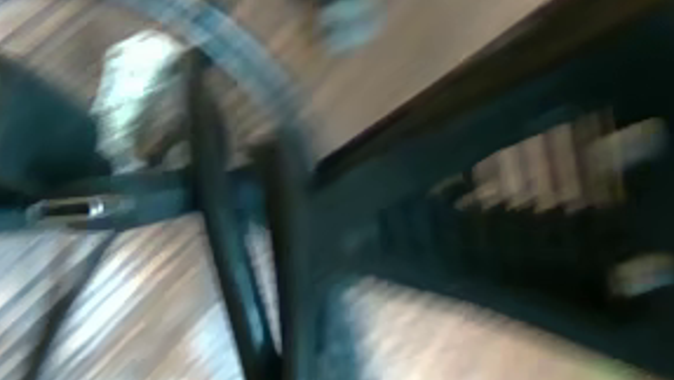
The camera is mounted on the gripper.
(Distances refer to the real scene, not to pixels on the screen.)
Q1. Please give distance of pixel (639, 209) from pixel (452, 374). Roughly is fine.
A1. 176 millimetres

Q2. Please give distance of pixel (569, 139) from pixel (160, 26). Roughly is fine.
A2. 115 millimetres

Q3. Please give distance of pixel (177, 355) from pixel (200, 322). Roughly is fine.
A3. 11 millimetres

Q4. Estimate the distance from the camera to pixel (452, 374). Roughly is fine.
A4. 270 millimetres

Q5. Which one is farther, camera-wise: pixel (639, 209) or pixel (177, 355)?
A5. Pixel (177, 355)

Q6. Checking: how far is pixel (76, 357) from my camera right now? Roughly is fine.
A6. 184 millimetres

